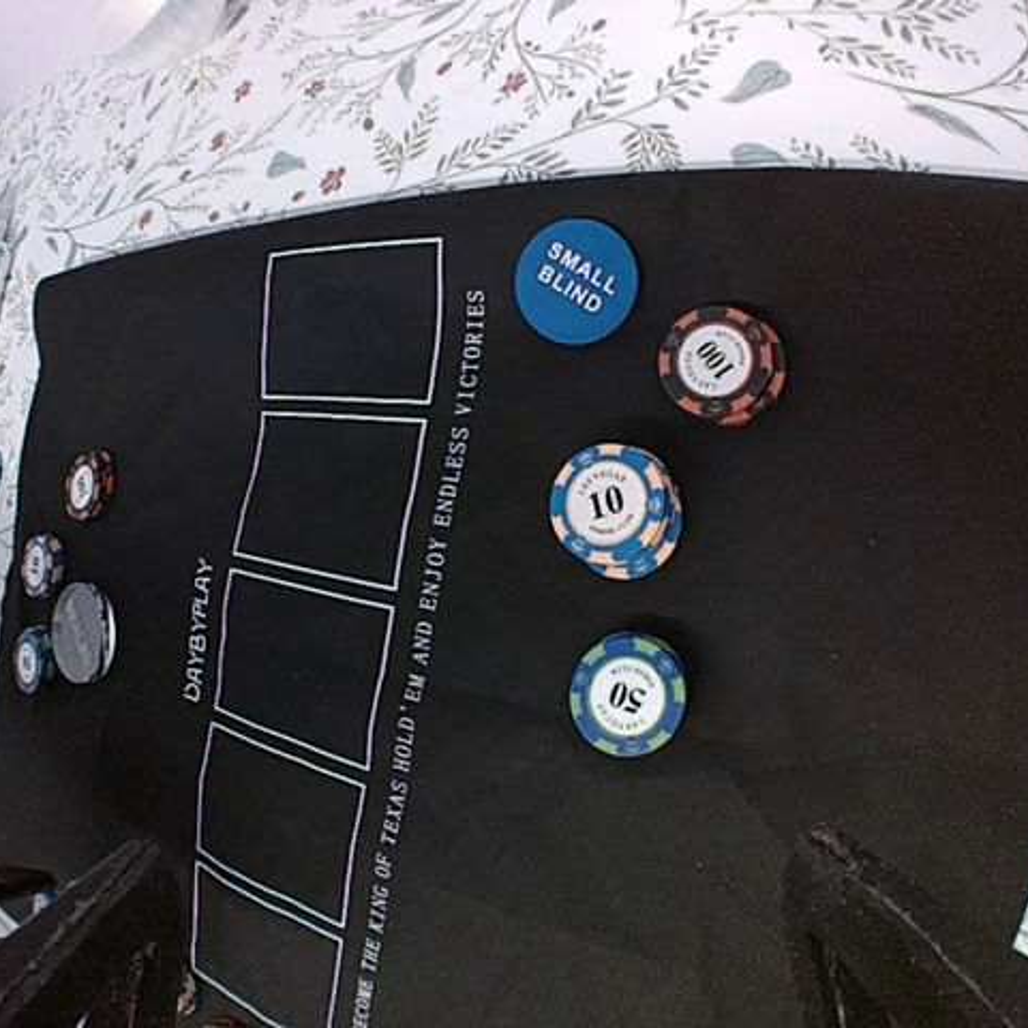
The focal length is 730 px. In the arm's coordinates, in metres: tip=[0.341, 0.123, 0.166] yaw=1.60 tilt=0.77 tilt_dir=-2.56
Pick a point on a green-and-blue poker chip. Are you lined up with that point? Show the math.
Green-and-blue poker chip: at (628, 694)
Where the gripper would land, going straight down: (695, 742)
Error right in the image: about -0.020 m
Error up in the image: about 0.018 m
Image right, in the arm's axes = (cos(yaw), sin(yaw)) = (cos(1.60), sin(1.60)) = (-0.029, 1.000)
Image up, in the arm's axes = (-sin(yaw), cos(yaw)) = (-1.000, -0.029)
Move = error right * image right + error up * image up = -0.020 * (-0.029, 1.000) + 0.018 * (-1.000, -0.029) = (-0.017, -0.021) m
Goal = tip + move = (0.341, 0.123) + (-0.017, -0.021) = (0.324, 0.102) m
Distance to move = sqrt((-0.017)^2 + (-0.021)^2) = 0.027 m
Lined up (within 0.02 m)? 0.027 >= 0.02, so no
